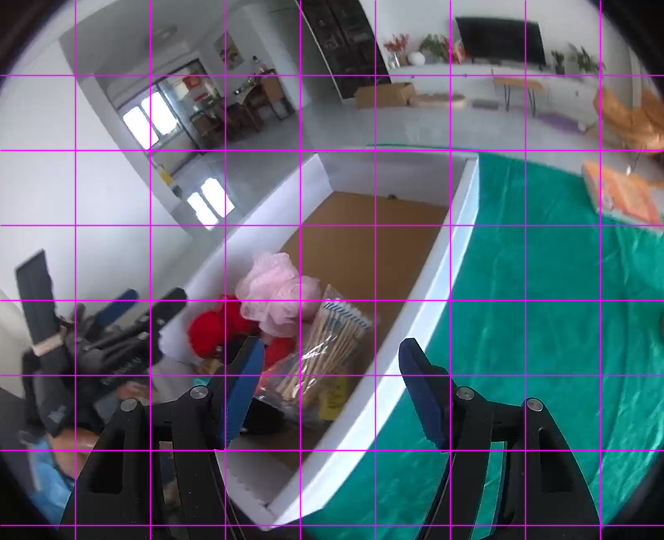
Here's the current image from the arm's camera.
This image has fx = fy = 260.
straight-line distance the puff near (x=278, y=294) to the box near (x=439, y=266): 162 mm
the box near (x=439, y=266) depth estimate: 215 mm
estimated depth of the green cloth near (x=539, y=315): 221 mm
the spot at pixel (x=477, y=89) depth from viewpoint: 1691 mm
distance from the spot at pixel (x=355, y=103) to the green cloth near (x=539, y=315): 3283 mm
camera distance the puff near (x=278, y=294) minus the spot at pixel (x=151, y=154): -3288 mm
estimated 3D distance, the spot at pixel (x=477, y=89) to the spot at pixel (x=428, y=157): 2495 mm
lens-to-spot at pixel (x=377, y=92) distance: 2175 mm
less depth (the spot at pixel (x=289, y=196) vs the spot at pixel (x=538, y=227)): the spot at pixel (x=538, y=227)
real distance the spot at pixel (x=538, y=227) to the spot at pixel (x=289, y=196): 428 mm
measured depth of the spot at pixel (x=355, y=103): 2677 mm
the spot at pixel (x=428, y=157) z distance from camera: 318 mm
